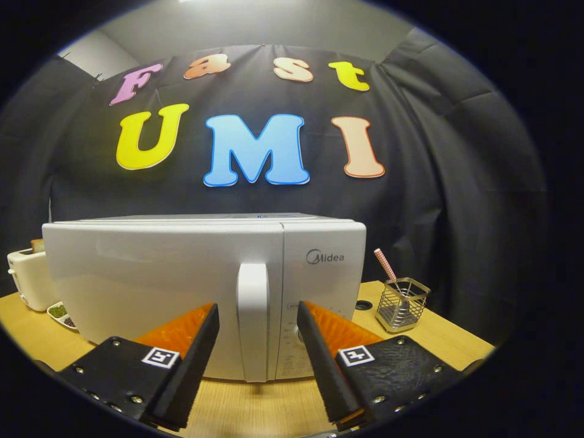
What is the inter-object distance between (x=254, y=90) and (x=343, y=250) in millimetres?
818

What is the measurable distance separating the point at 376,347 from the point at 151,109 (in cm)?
100.2

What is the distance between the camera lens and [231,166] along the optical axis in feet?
2.036

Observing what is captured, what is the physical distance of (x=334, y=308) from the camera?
0.161m

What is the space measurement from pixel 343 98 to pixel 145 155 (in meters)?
0.857

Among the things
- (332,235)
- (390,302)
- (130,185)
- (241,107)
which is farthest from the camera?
(241,107)

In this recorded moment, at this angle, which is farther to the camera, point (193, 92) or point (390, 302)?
point (193, 92)

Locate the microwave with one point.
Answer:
(157,285)

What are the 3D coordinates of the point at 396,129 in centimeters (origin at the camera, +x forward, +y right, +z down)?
(70.5, 48.0, -44.8)

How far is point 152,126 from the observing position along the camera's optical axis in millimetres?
564

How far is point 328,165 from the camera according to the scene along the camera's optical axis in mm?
674

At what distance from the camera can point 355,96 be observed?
718 mm

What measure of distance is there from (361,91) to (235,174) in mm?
773

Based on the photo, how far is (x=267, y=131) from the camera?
0.644 m

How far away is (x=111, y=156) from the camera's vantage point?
1.702 ft

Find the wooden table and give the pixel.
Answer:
(254, 407)

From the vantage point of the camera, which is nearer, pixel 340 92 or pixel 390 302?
pixel 390 302

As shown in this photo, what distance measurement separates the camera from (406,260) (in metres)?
0.677

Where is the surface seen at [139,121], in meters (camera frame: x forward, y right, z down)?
(0.549, -0.608, -0.489)
